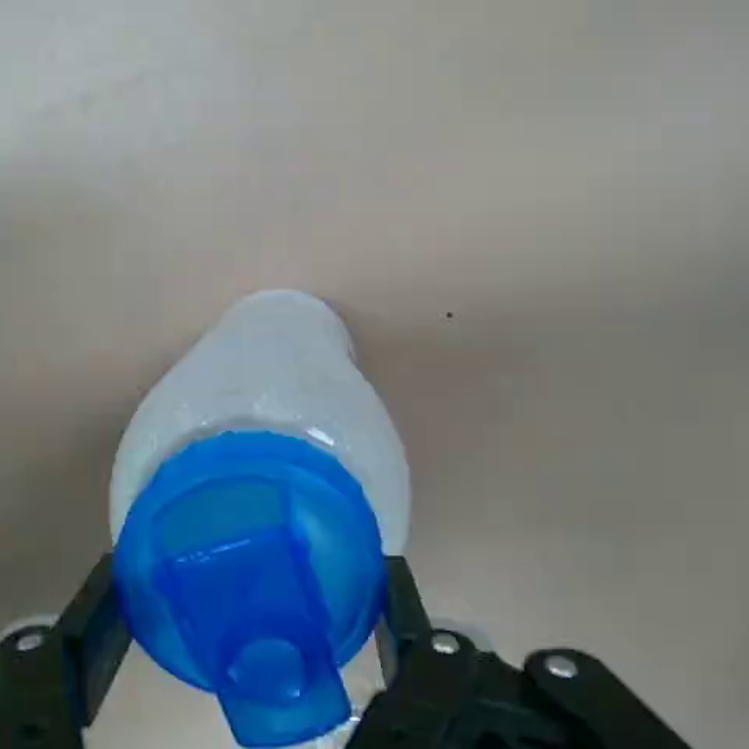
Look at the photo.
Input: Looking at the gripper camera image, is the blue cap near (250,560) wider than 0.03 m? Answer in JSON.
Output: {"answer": true}
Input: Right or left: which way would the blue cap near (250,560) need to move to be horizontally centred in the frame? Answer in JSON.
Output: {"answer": "right"}
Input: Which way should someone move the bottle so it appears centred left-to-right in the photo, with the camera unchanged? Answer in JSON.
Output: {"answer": "right"}
